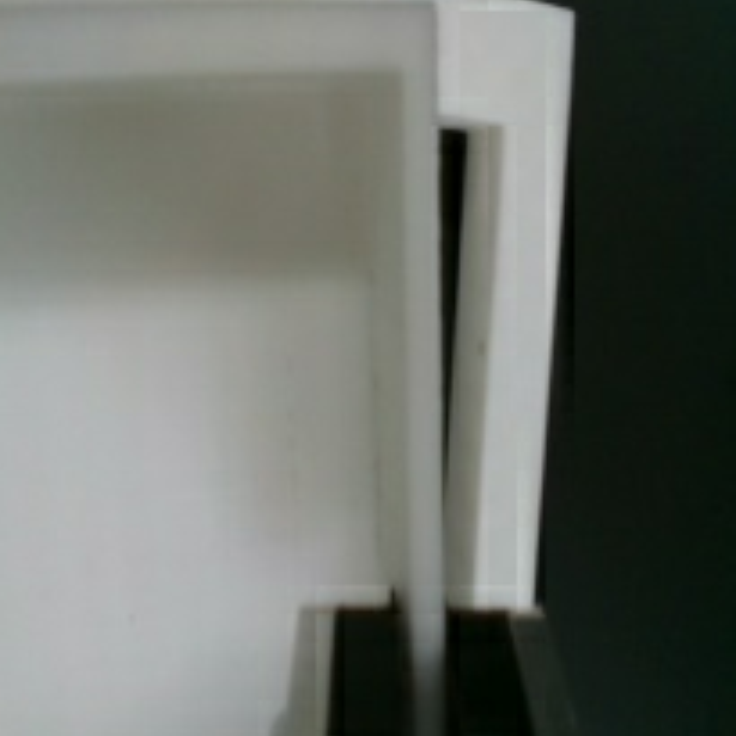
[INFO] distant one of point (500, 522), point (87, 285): point (500, 522)
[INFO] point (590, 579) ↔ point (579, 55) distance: 11 cm
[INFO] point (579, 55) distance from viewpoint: 20 cm
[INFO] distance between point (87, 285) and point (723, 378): 22 cm
